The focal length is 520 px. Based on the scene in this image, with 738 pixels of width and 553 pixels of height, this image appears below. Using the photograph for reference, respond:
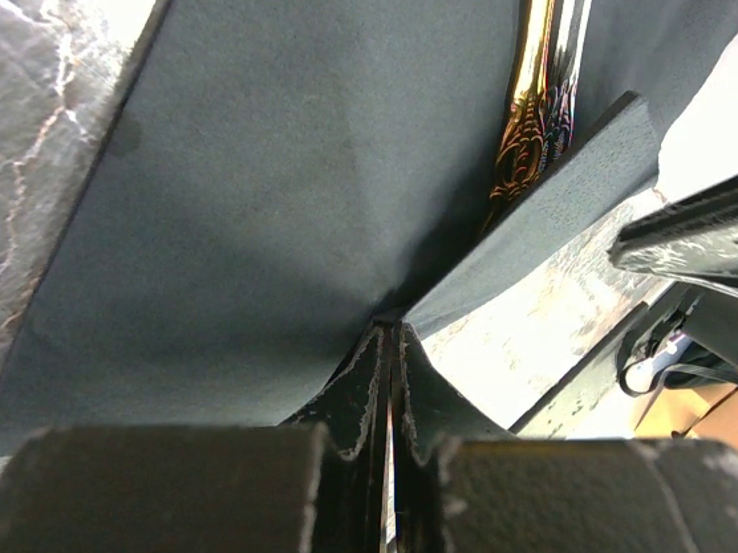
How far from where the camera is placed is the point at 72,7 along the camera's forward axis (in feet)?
0.21

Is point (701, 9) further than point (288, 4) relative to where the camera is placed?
Yes

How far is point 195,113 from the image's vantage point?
80mm

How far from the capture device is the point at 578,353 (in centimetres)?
32.2

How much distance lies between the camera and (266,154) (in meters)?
0.09

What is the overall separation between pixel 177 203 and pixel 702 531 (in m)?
0.08

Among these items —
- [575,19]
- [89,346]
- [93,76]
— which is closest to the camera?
[93,76]

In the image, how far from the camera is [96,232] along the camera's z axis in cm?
8.1

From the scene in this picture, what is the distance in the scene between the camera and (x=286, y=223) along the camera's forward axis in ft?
0.34

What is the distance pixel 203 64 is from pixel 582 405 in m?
0.40

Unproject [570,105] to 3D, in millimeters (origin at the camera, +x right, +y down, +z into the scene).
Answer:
(57, -49, 143)

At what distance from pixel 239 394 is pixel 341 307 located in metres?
0.03

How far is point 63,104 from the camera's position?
6.9cm

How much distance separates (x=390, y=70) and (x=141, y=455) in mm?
85

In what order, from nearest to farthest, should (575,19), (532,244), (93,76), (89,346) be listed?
(93,76) < (89,346) < (575,19) < (532,244)

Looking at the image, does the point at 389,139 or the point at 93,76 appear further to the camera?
the point at 389,139

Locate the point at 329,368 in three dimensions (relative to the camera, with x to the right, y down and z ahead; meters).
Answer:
(-0.011, 0.025, 0.143)

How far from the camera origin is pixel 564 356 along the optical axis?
306 millimetres

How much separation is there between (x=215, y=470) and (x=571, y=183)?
0.431 ft

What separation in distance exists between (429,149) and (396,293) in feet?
0.14

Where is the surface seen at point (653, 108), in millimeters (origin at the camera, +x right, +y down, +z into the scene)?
(108, -64, 189)

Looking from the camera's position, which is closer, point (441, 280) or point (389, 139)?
point (389, 139)

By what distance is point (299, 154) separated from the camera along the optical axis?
0.317 ft
